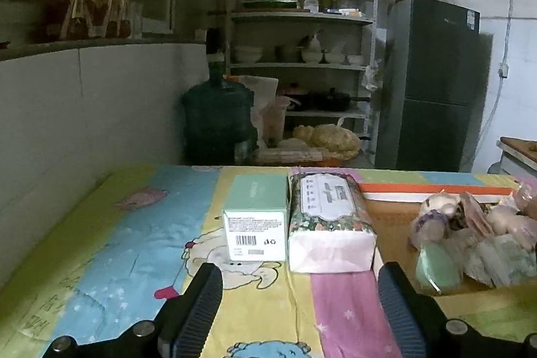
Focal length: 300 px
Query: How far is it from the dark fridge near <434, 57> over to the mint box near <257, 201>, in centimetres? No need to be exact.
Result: 194cm
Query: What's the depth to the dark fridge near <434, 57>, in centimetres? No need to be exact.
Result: 175cm
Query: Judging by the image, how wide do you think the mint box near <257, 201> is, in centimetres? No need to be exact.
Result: 6cm
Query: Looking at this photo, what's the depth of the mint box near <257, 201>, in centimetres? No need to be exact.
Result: 31cm
